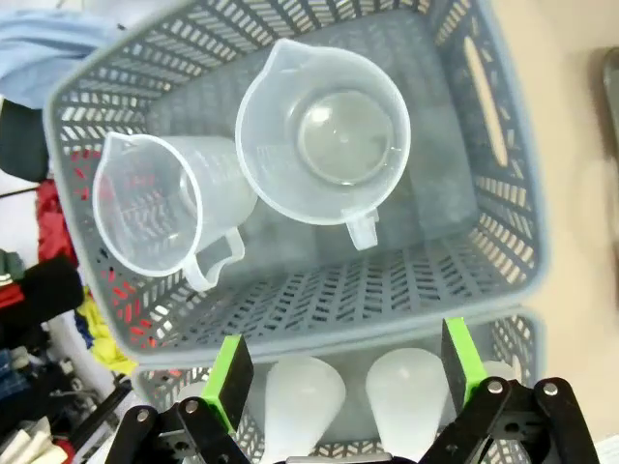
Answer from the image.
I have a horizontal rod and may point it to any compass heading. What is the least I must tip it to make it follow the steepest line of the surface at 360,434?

5°.

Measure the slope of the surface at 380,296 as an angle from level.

88°.

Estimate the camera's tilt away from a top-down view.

21°.

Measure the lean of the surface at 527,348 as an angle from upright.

5°.

